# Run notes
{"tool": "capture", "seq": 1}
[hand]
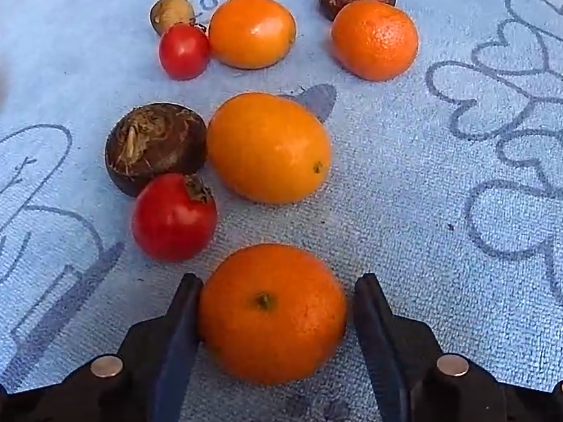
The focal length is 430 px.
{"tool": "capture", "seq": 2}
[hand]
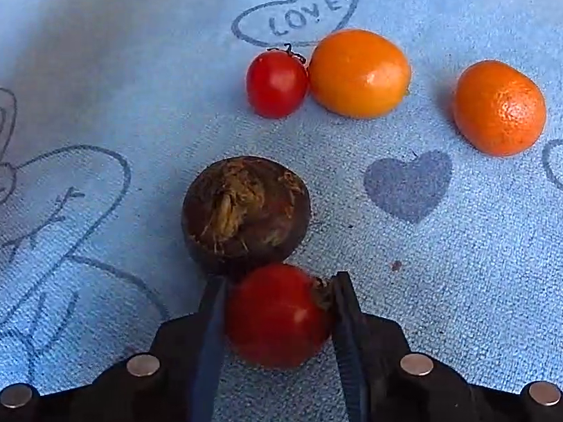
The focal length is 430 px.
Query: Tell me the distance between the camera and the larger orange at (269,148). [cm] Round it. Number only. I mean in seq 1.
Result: 13
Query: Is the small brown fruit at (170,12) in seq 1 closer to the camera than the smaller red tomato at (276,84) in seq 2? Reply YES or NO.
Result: NO.
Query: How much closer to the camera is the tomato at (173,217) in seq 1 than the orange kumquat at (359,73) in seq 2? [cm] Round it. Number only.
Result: 3
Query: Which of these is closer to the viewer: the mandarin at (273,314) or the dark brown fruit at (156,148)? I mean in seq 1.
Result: mandarin
